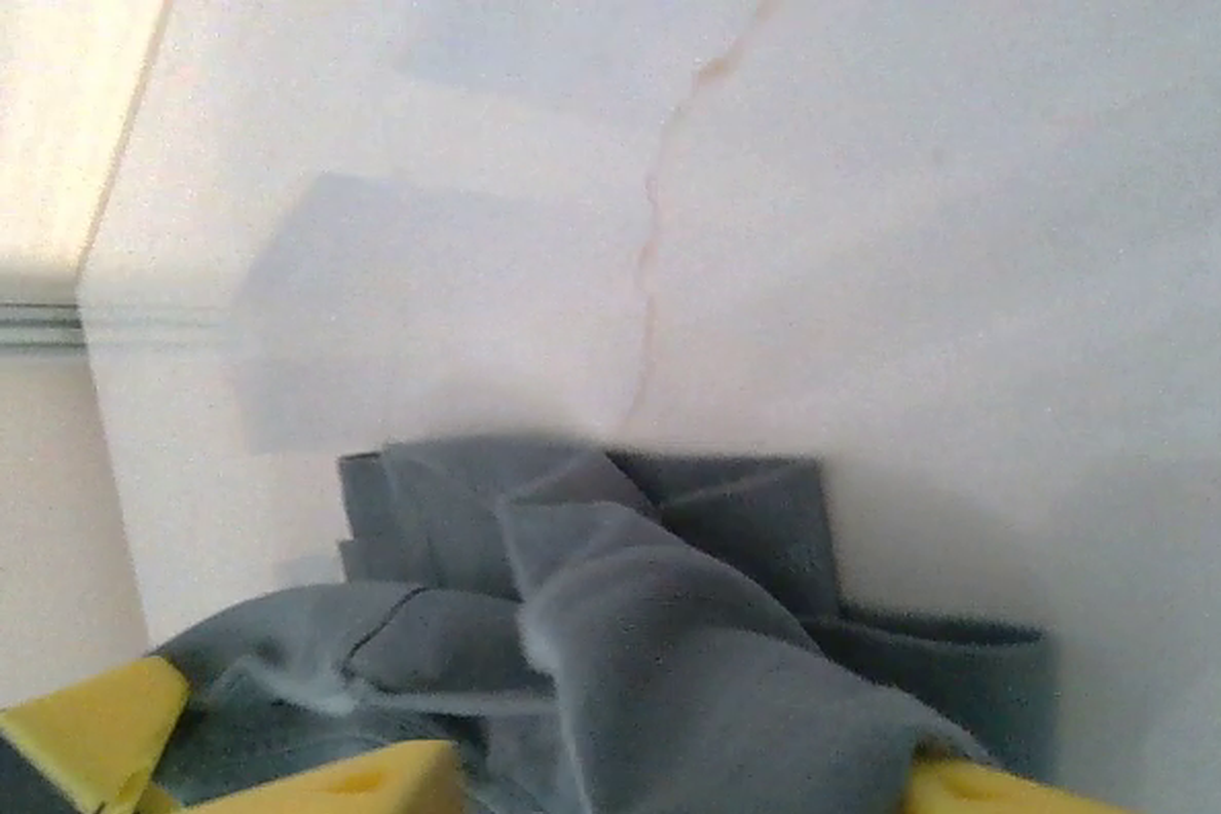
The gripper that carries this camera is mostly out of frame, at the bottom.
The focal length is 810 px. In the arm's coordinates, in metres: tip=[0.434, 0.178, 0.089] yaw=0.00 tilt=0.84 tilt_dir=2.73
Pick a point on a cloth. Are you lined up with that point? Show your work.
Cloth: pixel (683, 728)
Going straight down, the gripper lands at: (665, 782)
Offset right in the image ~ -0.004 m
Offset up in the image ~ 0.003 m
Image right, in the arm's axes = (cos(yaw), sin(yaw)) = (cos(0.00), sin(0.00)) = (1.000, 0.000)
Image up, in the arm's axes = (-sin(yaw), cos(yaw)) = (0.000, 1.000)
Move = offset right * image right + offset up * image up = -0.004 * (1.000, 0.000) + 0.003 * (0.000, 1.000) = (-0.004, 0.003) m
Target = tip + move = (0.434, 0.178) + (-0.004, 0.003) = (0.430, 0.181) m
Length of the move = sqrt((-0.004)**2 + 0.003**2) = 0.005 m
Lined up (within 0.02 m)? 0.005 < 0.02, so yes
